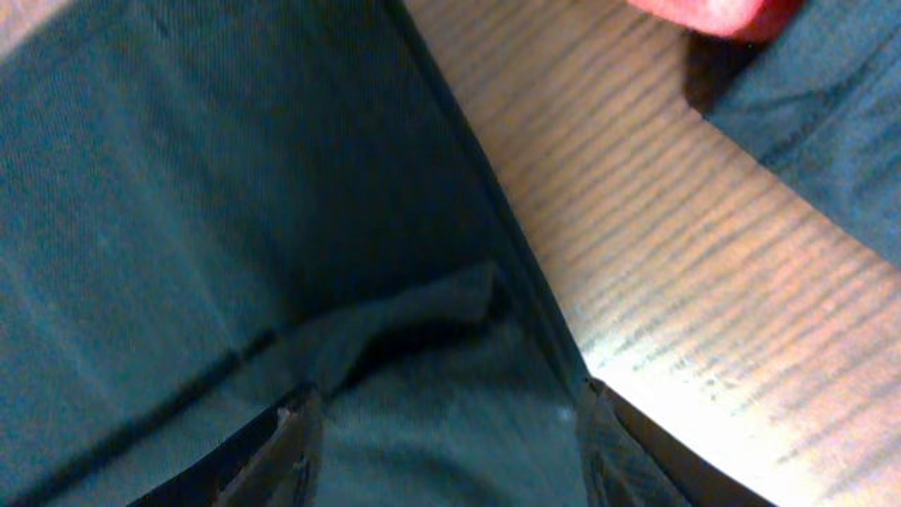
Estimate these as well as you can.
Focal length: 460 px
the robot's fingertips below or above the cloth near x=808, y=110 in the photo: Below.
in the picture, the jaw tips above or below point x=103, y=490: Above.
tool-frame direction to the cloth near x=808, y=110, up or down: Up.
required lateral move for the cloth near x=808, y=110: Right.
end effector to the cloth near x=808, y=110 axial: 19 mm.
